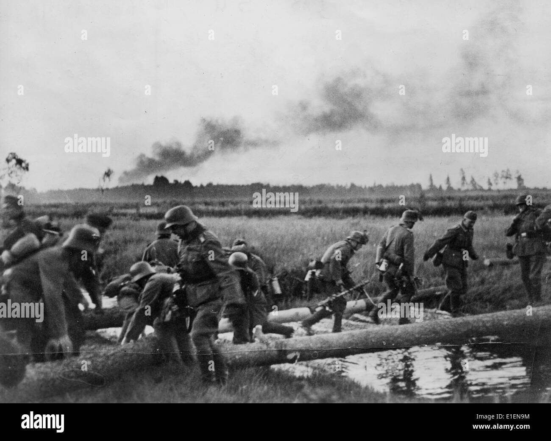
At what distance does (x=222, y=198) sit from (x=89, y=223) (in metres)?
1.79

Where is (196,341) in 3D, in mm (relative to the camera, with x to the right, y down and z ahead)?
(-991, 1512, 8203)

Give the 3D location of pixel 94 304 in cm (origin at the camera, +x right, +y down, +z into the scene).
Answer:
(-234, 109, 845)

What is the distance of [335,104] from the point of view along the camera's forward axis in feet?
29.0

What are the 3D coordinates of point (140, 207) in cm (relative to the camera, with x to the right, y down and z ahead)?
(-178, -18, 862)

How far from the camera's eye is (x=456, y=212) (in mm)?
8969

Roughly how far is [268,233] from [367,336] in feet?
6.15

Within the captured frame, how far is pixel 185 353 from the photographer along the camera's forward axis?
8.35 metres

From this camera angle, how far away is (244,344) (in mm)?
8375

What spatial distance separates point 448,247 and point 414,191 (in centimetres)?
91

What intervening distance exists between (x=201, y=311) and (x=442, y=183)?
3661mm

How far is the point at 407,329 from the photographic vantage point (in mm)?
8617

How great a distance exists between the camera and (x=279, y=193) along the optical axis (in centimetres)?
880

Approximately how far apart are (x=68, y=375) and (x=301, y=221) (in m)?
3.57

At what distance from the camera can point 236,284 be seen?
8.28 m

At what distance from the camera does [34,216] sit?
8578 mm

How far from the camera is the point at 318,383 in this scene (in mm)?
8602
